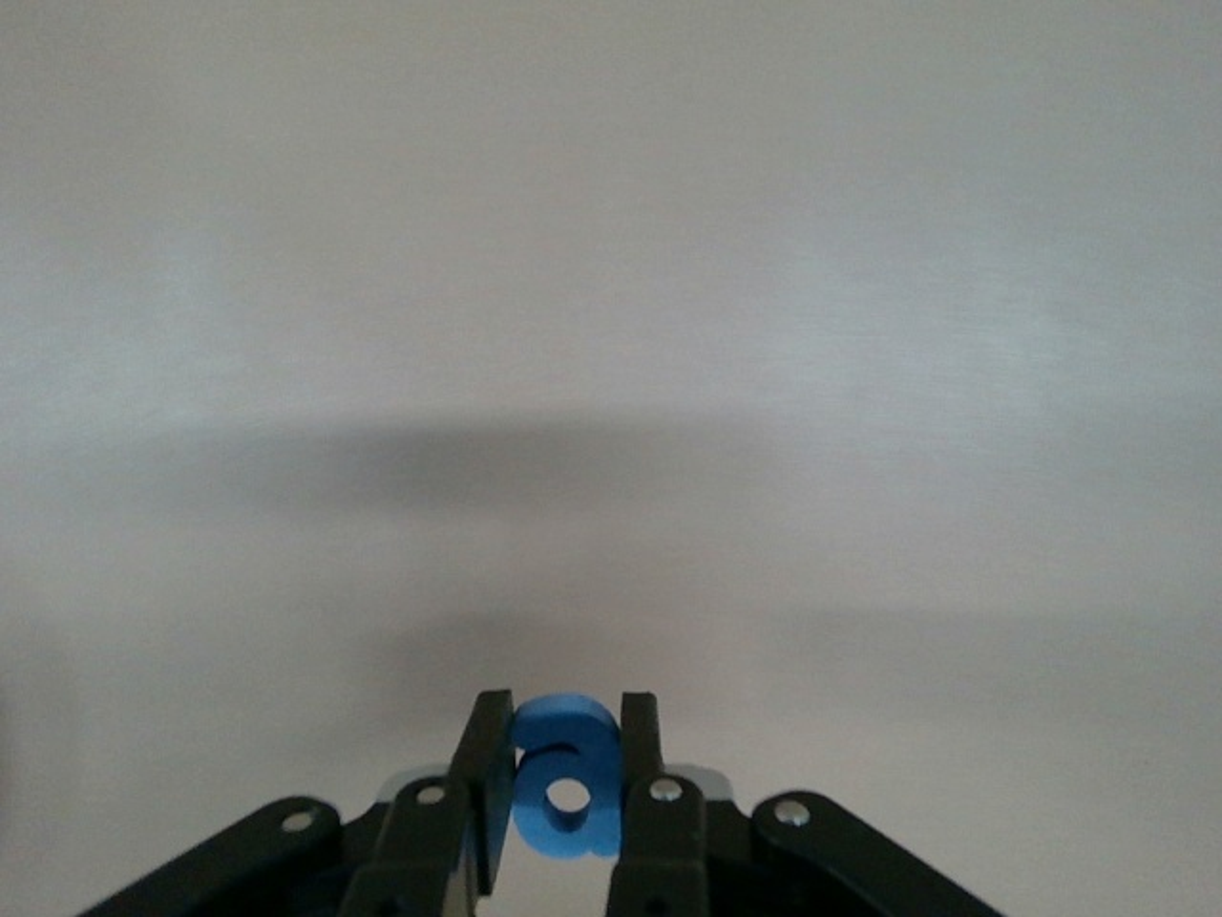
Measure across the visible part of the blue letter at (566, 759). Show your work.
Actual span ≈ 3.1 cm
Endpoints: (566, 694), (566, 858)
Apparent span = 858 - 694 = 164 px
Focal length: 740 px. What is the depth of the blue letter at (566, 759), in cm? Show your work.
Depth = focal length * actual span / apparent span = 740 * 3.1 / 164 = 14.0 cm
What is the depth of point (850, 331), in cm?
24.0
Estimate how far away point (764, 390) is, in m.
0.24
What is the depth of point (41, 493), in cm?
26.8
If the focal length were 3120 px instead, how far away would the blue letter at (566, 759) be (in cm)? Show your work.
Depth = focal length * actual span / apparent span = 3120 * 3.1 / 164 = 59.0 cm
